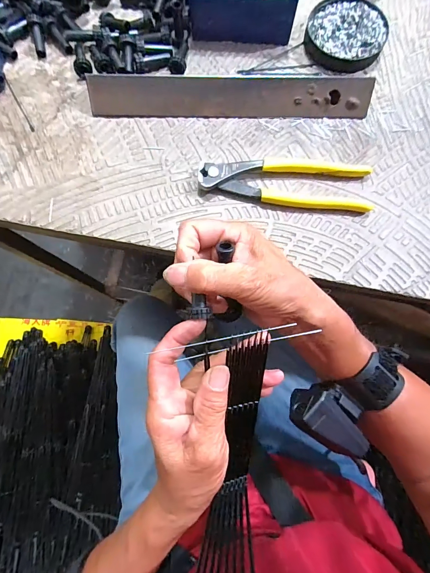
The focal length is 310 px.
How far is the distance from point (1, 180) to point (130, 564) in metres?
0.359

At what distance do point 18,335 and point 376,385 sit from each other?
1.137m

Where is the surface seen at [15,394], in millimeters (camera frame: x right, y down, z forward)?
(-574, 312, 896)

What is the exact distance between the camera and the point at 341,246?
300mm

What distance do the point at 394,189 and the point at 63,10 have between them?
0.409 m

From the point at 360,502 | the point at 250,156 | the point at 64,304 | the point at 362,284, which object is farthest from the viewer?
the point at 64,304

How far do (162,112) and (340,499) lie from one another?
46.9 centimetres

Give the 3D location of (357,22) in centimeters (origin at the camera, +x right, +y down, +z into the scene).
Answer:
(15.4, -28.6, 34.5)

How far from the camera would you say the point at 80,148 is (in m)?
0.327

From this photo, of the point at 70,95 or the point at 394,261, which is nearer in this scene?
the point at 394,261

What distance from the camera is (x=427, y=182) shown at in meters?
0.316

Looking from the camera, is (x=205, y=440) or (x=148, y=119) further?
(x=148, y=119)

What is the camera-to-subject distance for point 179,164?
321 millimetres

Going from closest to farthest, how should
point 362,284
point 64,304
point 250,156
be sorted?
point 362,284 < point 250,156 < point 64,304

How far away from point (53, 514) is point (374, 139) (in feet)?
3.521

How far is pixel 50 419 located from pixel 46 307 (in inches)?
15.19

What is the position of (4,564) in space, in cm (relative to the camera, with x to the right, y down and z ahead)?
(-54.1, 71.5, 79.2)

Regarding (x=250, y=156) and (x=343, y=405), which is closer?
(x=343, y=405)

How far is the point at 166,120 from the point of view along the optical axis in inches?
13.04

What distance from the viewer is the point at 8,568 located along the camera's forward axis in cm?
78.7

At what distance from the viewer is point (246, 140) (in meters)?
0.327

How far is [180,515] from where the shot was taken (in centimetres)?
21.1

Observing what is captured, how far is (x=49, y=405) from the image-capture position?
34.98 inches
